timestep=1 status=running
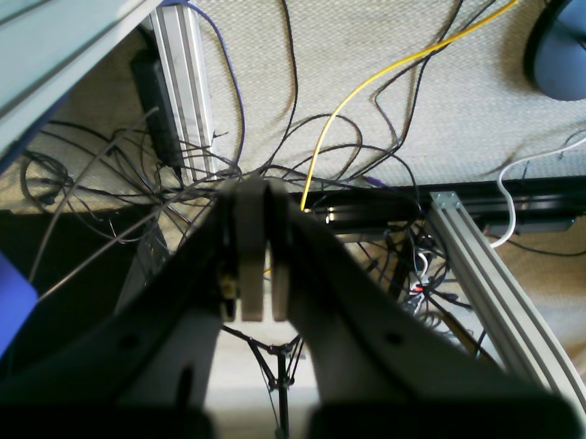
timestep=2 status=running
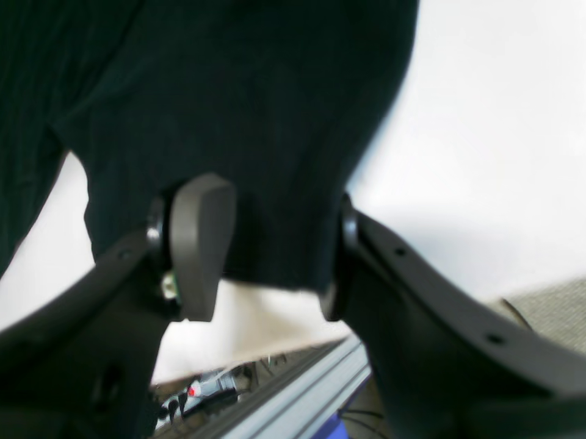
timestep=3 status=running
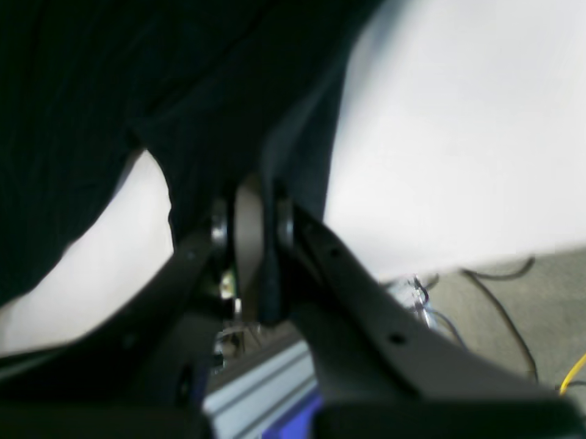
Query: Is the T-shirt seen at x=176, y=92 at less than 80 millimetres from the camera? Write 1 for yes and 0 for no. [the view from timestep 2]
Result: 0
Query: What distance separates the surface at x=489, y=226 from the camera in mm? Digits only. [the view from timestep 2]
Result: 123
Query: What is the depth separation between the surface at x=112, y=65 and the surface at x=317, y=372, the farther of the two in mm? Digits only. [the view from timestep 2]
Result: 204
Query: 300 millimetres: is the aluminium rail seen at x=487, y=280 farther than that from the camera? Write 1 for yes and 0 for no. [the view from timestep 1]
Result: 1
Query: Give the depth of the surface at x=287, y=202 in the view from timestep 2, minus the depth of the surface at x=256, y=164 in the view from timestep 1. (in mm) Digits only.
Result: -521
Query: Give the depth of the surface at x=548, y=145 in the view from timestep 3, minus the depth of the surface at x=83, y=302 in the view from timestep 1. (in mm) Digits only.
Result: -427
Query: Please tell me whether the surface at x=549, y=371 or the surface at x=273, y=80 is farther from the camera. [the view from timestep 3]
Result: surface at x=549, y=371
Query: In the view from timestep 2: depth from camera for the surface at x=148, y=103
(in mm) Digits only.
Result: 195
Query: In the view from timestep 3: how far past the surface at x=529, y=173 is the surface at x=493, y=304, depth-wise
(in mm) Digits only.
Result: 605
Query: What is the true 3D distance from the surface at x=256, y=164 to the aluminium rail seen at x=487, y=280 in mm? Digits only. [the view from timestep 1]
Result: 452
